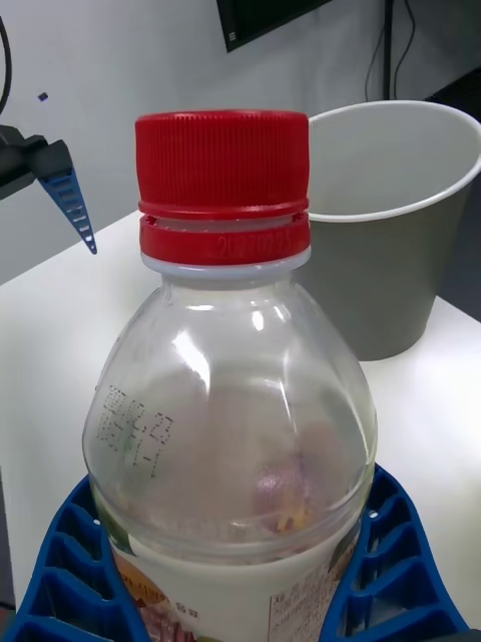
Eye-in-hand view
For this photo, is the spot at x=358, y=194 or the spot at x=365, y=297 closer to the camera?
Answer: The spot at x=365, y=297.
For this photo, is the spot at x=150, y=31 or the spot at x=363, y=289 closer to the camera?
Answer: The spot at x=363, y=289.
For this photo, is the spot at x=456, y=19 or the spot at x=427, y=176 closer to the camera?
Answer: The spot at x=427, y=176.
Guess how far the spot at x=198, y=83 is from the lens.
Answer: 1580 millimeters.
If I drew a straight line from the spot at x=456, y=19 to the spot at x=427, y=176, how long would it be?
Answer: 2342 millimeters.
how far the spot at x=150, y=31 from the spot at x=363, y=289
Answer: 1492 millimeters.
